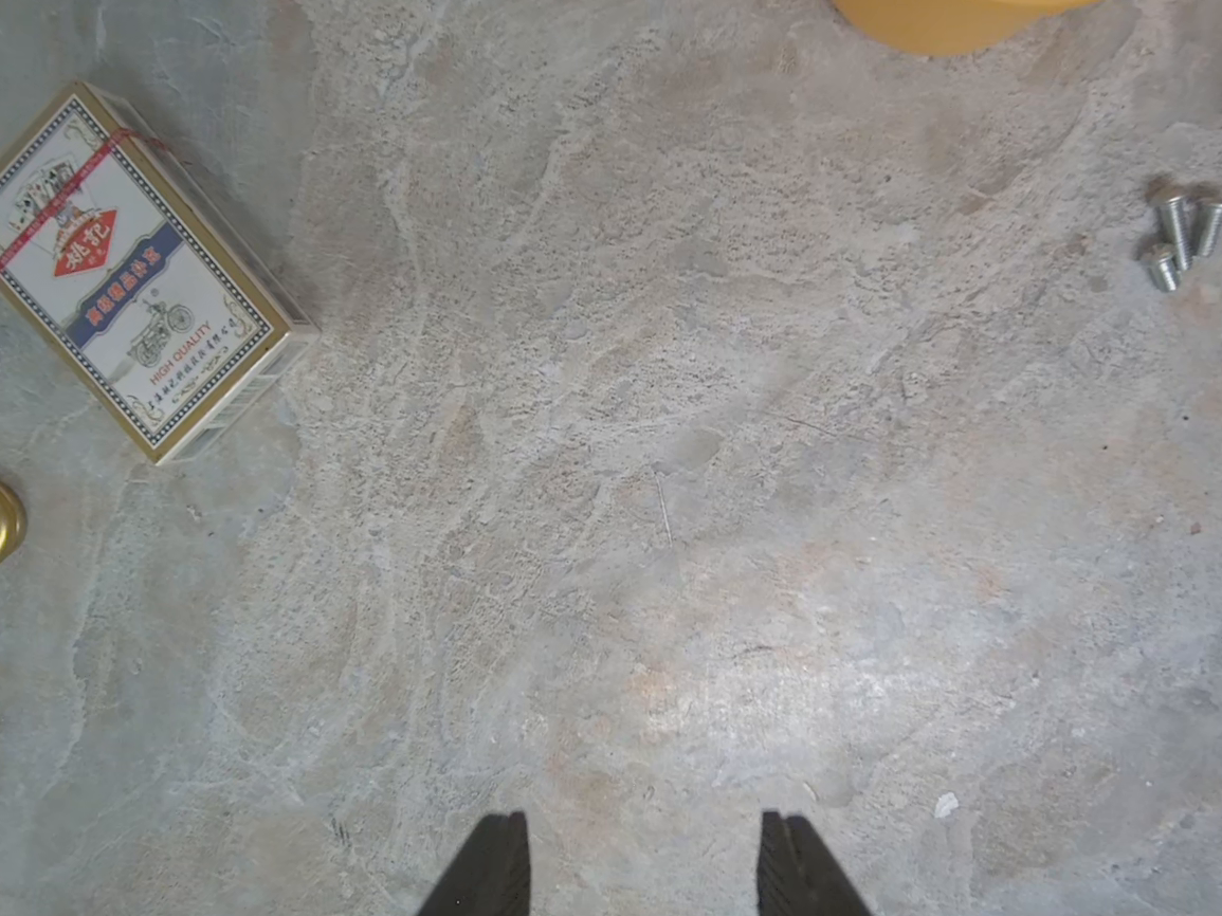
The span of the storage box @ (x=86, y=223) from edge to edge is 5.8cm.
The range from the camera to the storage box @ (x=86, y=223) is 20.0cm.
